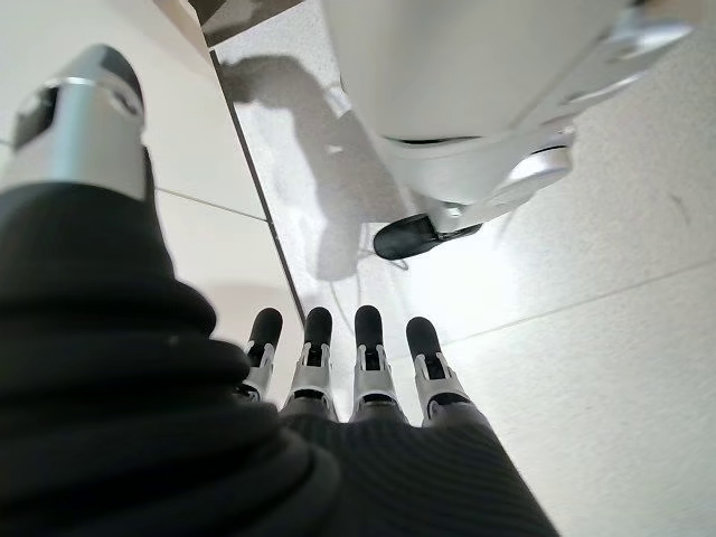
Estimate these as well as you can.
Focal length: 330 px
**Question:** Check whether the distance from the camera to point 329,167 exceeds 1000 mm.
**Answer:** no

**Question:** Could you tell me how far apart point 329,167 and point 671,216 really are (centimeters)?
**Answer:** 53.1 cm

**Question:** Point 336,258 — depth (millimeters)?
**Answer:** 581 mm

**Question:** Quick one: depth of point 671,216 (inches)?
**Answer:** 19.4 in

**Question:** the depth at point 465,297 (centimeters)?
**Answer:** 54.4 cm

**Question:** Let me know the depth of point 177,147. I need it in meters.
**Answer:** 0.355 m

